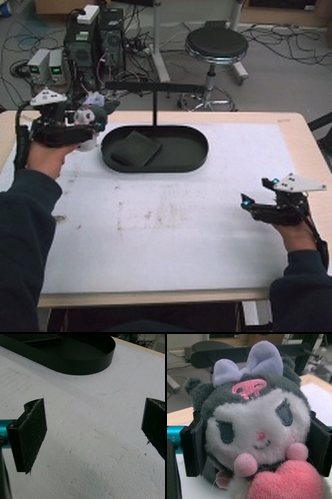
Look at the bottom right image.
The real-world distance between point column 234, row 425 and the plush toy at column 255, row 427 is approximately 1.1 centimeters.
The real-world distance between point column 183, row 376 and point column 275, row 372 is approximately 182.2 centimeters.
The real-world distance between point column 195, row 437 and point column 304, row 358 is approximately 139.3 centimeters.
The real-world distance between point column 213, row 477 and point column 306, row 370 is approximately 225.7 centimeters.
